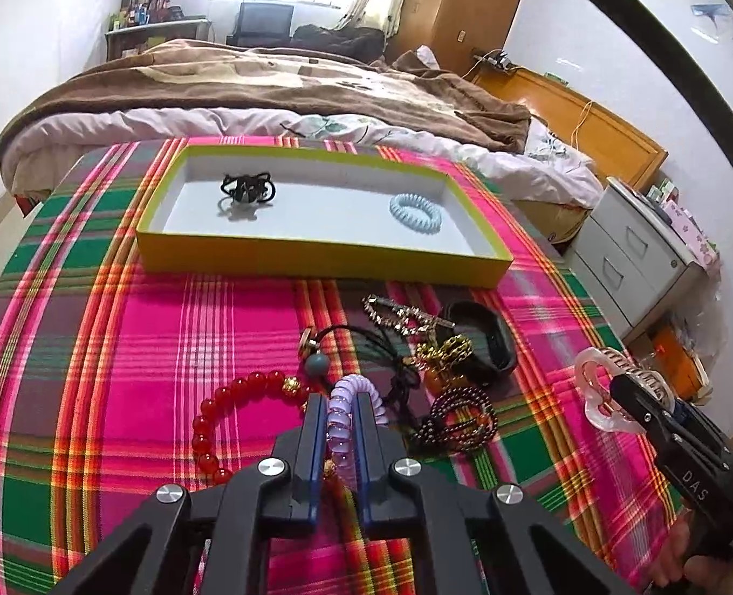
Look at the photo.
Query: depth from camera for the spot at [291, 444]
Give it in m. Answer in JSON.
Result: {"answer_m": 0.085}
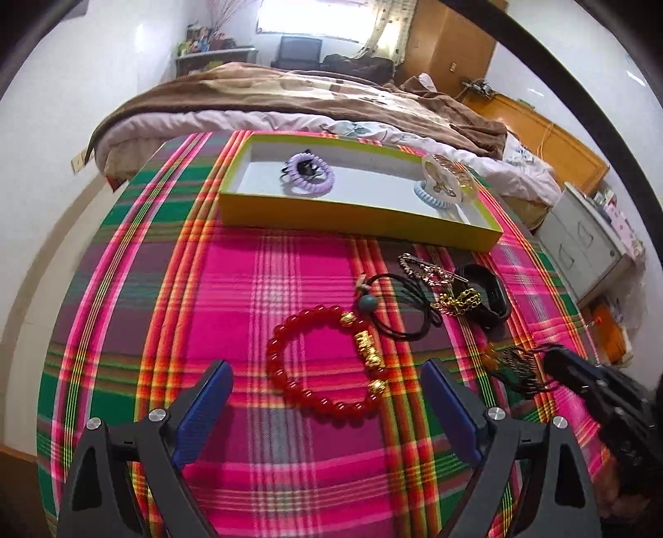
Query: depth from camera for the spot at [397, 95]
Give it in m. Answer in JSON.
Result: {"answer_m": 1.419}
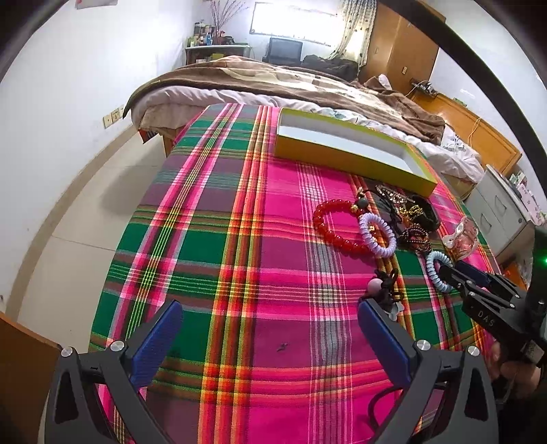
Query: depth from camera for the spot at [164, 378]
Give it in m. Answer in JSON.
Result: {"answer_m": 0.102}
